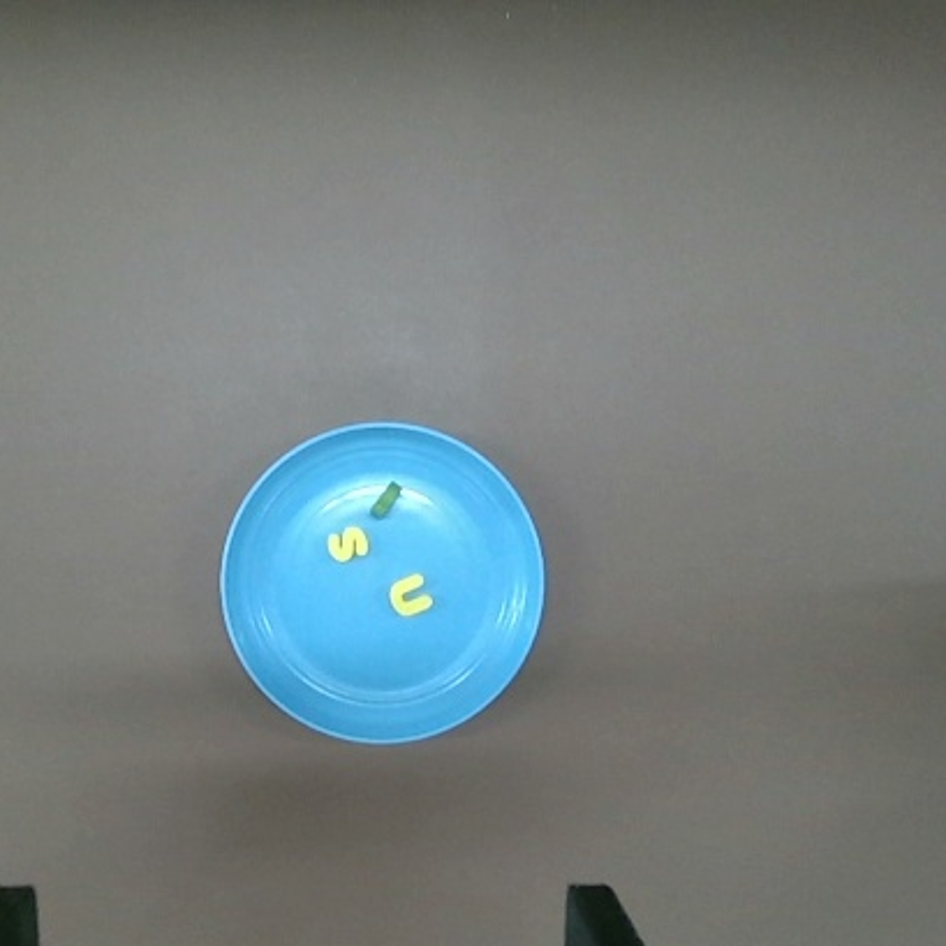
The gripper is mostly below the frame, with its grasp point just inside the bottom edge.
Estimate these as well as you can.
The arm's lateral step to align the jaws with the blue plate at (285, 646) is 38 millimeters to the left.
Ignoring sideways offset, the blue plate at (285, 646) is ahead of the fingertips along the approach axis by 400 millimeters.
